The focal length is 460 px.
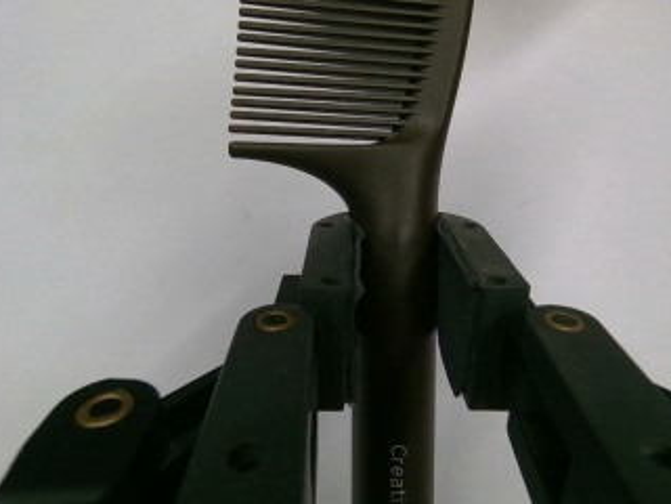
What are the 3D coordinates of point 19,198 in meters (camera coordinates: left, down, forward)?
(0.124, -0.021, 0.186)

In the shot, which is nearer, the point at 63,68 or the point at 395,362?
the point at 395,362

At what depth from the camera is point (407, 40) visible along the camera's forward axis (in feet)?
0.306

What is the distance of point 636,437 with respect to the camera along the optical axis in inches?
1.88

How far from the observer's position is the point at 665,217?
176 millimetres

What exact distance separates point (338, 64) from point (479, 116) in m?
0.124

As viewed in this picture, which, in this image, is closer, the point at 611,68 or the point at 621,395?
the point at 621,395

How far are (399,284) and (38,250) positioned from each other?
148mm

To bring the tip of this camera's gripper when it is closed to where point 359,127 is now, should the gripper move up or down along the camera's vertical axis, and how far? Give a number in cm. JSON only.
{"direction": "up", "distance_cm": 2.8}

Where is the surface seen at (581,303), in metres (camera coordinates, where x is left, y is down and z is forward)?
(-0.091, 0.019, 0.163)

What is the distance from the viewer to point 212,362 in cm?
15.8

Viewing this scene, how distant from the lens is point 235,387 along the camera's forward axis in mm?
59

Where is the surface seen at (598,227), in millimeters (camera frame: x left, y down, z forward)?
(-105, -10, 175)

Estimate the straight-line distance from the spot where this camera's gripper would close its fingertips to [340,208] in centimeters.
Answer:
7.4

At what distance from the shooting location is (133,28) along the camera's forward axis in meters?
0.223

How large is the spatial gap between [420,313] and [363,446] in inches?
1.20

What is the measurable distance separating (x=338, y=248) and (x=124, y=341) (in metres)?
0.107

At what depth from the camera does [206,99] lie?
0.204 m

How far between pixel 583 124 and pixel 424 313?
0.151 metres

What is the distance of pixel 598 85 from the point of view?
0.205 m

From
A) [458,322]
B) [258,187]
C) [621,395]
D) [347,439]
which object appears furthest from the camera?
[258,187]

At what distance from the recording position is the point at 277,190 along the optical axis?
0.607 ft

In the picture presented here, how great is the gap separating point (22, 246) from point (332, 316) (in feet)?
0.508

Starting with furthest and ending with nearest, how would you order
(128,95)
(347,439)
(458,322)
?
(128,95), (347,439), (458,322)

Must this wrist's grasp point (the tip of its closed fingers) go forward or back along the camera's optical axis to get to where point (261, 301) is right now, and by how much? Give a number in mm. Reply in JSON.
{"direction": "forward", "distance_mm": 55}

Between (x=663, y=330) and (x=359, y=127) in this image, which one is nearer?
(x=359, y=127)

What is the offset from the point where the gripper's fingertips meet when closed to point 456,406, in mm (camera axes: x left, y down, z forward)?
(-24, 49, 39)
